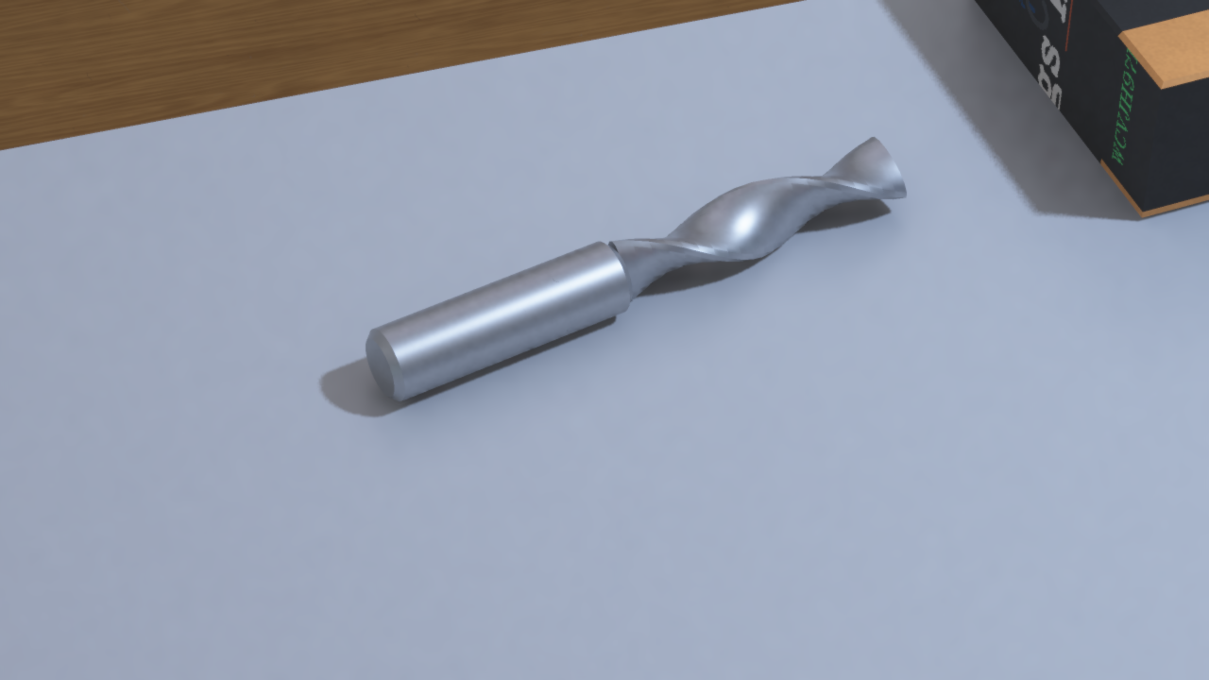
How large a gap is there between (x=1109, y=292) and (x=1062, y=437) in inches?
1.45

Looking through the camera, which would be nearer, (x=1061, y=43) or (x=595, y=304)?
(x=595, y=304)

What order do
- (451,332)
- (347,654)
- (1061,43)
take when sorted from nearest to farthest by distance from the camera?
(347,654) < (451,332) < (1061,43)

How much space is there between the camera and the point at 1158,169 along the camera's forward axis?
56.5cm

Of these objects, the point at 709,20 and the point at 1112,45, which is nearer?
the point at 1112,45

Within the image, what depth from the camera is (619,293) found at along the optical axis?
54.7 cm

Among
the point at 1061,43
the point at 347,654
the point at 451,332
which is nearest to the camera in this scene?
the point at 347,654

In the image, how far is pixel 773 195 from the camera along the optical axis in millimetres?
561

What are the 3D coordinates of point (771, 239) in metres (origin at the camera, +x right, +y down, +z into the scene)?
(0.029, -0.017, 0.562)

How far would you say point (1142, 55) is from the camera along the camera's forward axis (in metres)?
0.56

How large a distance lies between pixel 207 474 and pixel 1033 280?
0.14 m

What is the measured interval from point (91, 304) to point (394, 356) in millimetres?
60

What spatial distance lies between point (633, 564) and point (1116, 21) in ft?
0.44

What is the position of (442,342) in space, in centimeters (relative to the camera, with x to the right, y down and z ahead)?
(-2.6, 0.0, 53.4)

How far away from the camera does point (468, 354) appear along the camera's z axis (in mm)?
536

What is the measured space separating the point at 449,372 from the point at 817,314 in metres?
0.07

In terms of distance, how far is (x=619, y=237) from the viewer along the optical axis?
0.57m

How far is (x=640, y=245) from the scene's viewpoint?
549 millimetres

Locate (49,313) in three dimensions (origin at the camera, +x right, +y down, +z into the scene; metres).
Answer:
(-0.094, -0.005, 0.555)

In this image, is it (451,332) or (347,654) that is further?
(451,332)

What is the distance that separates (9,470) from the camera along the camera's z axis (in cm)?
52.8

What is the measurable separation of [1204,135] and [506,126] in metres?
0.12

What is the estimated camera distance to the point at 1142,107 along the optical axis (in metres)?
0.56
